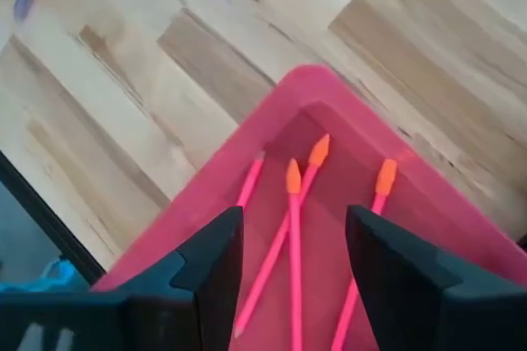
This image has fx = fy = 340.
The orange-topped pink pencil at 294,180 closer than 24cm to the fingertips? (yes/no)
Answer:
Yes.
